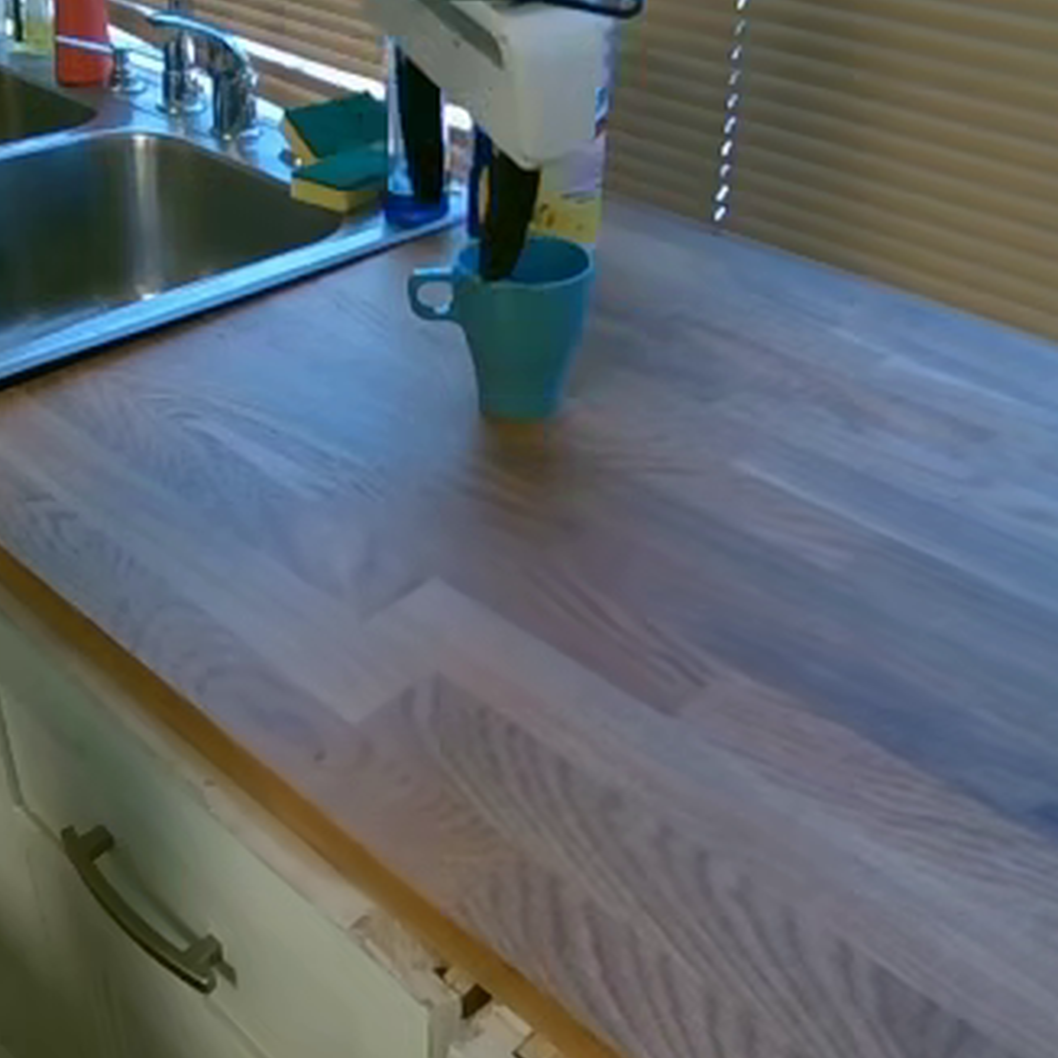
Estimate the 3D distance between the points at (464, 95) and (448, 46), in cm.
2.6
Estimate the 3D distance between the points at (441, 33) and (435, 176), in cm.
12.1
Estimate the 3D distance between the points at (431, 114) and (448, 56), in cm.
8.4
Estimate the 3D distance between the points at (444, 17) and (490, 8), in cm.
6.9
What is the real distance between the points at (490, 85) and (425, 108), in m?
0.12
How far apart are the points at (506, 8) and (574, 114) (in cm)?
5.8
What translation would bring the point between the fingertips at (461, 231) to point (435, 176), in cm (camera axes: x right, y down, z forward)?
-1.5, -3.5, 1.8
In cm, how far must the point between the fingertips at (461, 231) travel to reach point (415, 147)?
5.4
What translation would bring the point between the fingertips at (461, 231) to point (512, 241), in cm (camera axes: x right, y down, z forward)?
2.7, 1.3, -4.8
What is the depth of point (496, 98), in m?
0.59
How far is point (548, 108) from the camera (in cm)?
56.9
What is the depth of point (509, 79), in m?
0.58
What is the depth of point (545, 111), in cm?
56.9
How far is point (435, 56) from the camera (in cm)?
64.2
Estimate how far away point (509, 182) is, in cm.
63.8
